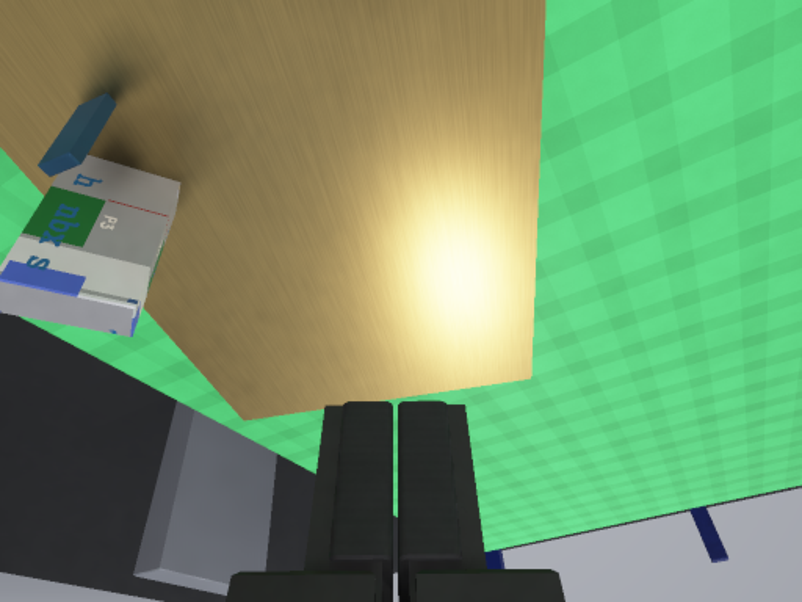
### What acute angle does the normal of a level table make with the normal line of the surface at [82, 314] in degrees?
roughly 0°

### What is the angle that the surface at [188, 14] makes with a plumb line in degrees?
roughly 90°

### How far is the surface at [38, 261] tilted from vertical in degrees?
roughly 0°

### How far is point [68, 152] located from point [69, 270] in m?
roughly 0.050 meters

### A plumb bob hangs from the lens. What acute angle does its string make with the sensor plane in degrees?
roughly 41°

